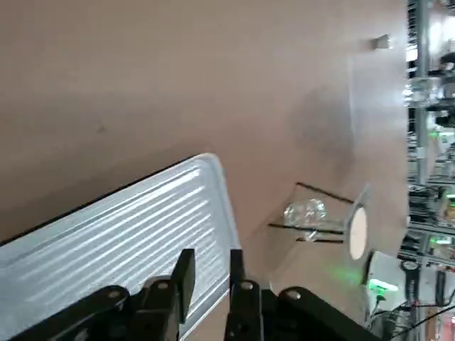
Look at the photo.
### Horizontally speaking, is the alcohol lamp at (306, 213) right of the tool tip?
Yep.

### How much do the fingers need to go left or right to get in line with the tripod at (357, 233)?
It comes to 230 mm to the right.

### distance from camera to the tripod at (357, 233)?
Roughly 481 mm.

